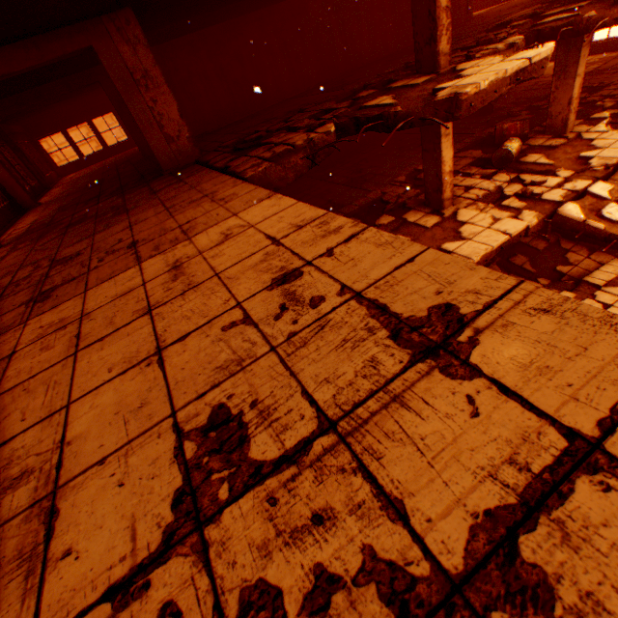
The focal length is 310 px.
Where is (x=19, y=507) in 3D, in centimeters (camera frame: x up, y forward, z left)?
(-85, 133, 124)

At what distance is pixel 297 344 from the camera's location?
1.57 m

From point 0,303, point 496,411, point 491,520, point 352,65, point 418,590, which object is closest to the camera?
point 418,590

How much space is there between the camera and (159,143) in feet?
22.1

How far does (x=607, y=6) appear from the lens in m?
6.35

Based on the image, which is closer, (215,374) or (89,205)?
(215,374)

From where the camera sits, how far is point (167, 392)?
159 centimetres

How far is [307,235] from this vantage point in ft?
8.16

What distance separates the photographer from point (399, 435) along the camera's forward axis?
1.07 meters

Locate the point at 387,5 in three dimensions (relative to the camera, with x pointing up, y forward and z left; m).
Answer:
(12.31, 12.52, -3.19)

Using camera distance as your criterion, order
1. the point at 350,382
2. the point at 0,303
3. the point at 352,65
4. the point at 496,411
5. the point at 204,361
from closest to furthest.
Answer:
the point at 496,411, the point at 350,382, the point at 204,361, the point at 0,303, the point at 352,65

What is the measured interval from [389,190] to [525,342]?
32.4ft

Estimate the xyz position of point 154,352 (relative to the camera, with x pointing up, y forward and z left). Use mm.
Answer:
(-269, 1892, 943)

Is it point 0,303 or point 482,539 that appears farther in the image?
point 0,303

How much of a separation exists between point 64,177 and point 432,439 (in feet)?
75.6

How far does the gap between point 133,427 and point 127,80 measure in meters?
7.32

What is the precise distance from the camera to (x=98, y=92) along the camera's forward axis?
14188 mm

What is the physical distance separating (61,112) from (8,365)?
20.4 meters

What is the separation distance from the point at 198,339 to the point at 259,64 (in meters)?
13.1

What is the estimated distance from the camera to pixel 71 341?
2.33 meters

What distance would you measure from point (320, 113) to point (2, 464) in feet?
24.5

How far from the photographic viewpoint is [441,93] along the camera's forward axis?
182 inches

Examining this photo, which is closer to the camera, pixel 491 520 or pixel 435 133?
pixel 491 520
